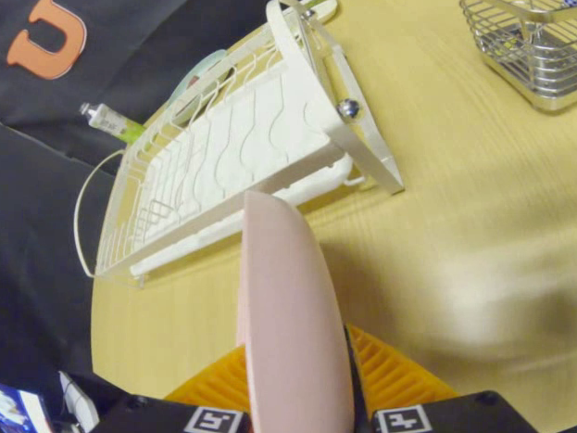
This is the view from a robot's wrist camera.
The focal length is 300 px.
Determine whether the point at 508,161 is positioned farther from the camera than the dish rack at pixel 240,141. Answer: No.
